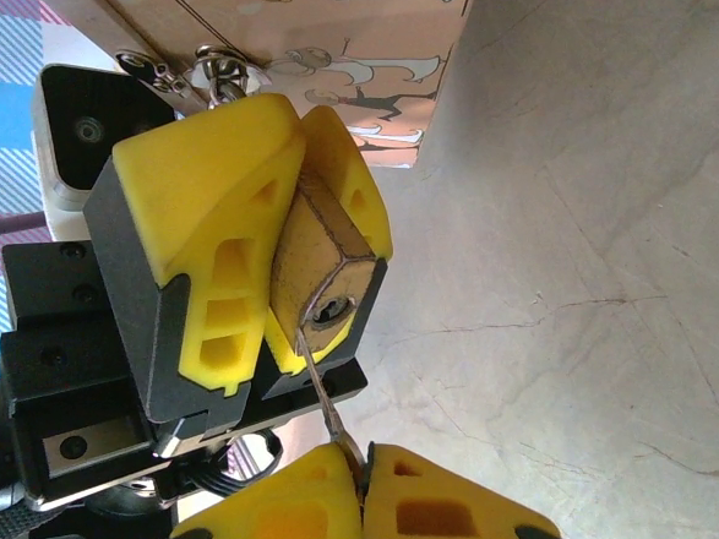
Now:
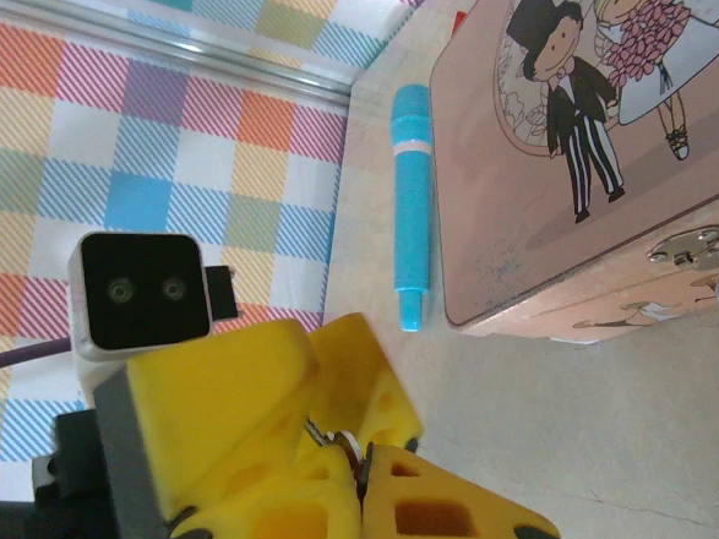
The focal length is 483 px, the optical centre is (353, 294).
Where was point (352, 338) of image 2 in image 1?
moved
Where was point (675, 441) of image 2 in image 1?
[502, 248]
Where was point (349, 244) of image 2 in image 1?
hidden
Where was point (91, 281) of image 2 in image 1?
moved
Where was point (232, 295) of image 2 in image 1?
moved
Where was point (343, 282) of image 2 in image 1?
hidden
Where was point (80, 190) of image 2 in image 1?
out of view
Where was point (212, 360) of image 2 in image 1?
moved
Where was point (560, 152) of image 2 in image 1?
out of view
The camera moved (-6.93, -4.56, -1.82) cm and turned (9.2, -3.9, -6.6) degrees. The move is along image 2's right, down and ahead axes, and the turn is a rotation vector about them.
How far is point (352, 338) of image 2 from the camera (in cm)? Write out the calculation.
In image 1: it moved, so can't triangulate
Depth ≈ 10.7 cm
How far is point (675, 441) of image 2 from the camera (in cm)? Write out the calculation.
In image 1: (502, 248)
Lens distortion: small
With the camera's turn undone = (502, 248) rotated by (-9.2, 3.9, 6.6) degrees = (539, 345)
Parallax in x = 539 − 675 = -136 px
Pixels from centre = 539 − 353 = 186 px
Depth = (focal length × move right − pixels from centre × move ahead) / parallax = (483 × (-6.93) − 186 × (-1.82)) / (-136) = (-3347.19 − (-338.52)) / (-136) = -3008.67 / (-136) = 22.1 cm
